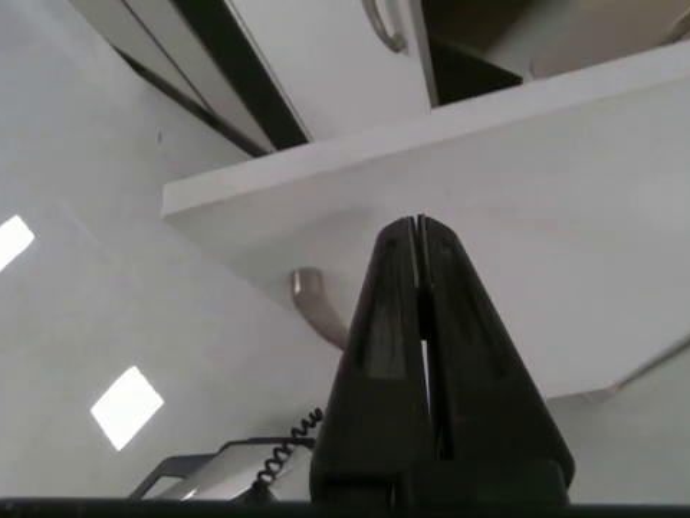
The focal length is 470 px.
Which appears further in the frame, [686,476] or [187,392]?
[187,392]

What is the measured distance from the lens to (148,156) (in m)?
1.42

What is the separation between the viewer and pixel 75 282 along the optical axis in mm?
1319

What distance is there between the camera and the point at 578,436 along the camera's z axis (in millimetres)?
788

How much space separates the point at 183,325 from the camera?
1148mm

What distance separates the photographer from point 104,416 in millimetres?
1123

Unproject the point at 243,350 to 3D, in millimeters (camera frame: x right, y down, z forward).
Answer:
(-224, 203, 1071)

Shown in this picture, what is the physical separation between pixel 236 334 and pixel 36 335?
1.941ft

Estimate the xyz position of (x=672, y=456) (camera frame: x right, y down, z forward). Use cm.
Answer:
(52.9, 32.1, 72.0)

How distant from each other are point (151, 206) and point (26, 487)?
0.72 m

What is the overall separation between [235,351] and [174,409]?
0.593 ft

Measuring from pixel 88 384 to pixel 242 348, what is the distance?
0.41 metres

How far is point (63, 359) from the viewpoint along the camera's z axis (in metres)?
1.23

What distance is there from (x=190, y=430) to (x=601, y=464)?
31.97 inches

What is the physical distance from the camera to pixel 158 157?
140.2 centimetres

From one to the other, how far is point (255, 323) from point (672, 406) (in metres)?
0.83

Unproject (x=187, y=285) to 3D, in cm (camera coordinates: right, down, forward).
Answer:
(-38.5, 6.5, 119.1)

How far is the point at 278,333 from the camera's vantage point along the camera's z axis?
105.8 cm

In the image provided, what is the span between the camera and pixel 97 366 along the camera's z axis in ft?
3.90

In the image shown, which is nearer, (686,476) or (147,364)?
(686,476)
